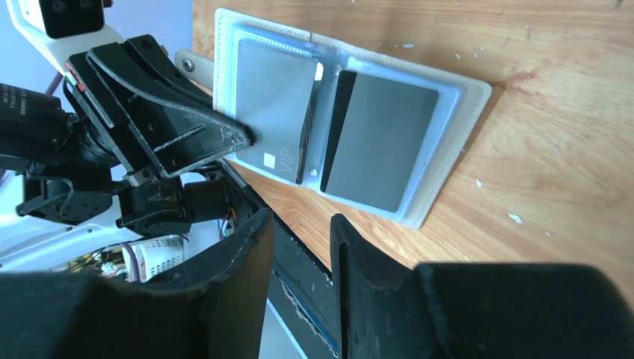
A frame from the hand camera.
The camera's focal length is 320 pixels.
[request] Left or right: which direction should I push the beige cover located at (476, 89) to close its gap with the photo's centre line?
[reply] Left.
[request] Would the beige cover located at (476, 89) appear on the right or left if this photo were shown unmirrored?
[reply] Right.
